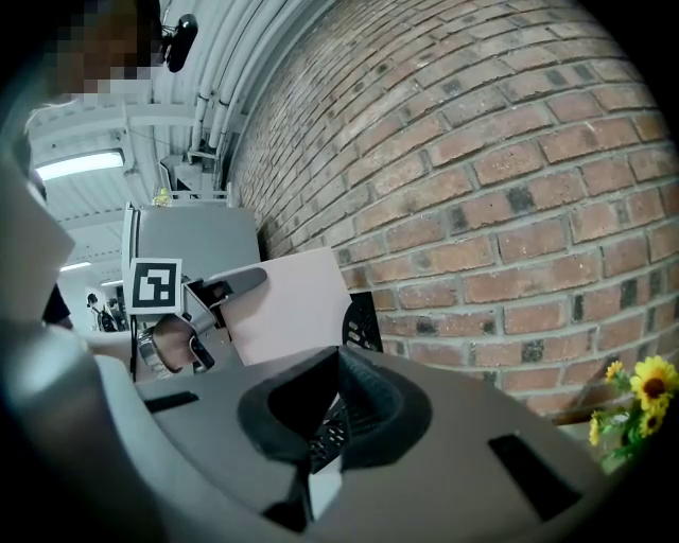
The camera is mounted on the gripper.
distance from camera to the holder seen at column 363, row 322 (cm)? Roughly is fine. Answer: 32 centimetres
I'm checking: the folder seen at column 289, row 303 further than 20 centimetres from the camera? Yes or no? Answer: yes
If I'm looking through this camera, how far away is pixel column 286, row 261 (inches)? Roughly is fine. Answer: 11 inches
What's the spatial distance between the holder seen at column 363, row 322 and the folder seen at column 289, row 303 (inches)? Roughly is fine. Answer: 6 inches
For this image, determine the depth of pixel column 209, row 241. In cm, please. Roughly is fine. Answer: 52 centimetres
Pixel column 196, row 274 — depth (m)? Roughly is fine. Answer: 0.47 metres
